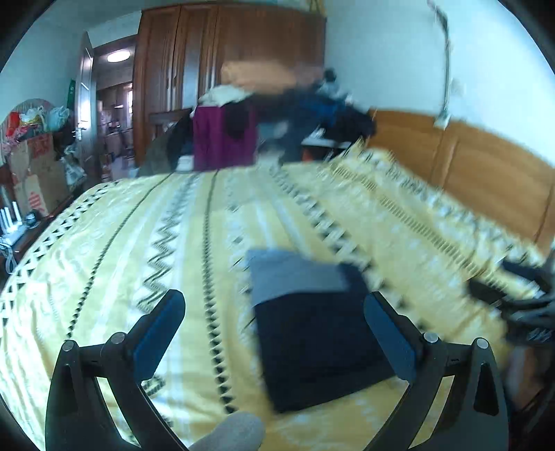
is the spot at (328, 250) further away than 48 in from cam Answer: no
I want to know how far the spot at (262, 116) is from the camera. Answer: around 56.2 in
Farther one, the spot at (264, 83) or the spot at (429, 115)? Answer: the spot at (264, 83)
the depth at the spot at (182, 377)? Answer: around 10.0 in
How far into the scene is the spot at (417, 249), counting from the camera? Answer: around 22.8 in
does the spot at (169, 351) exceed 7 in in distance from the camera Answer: yes
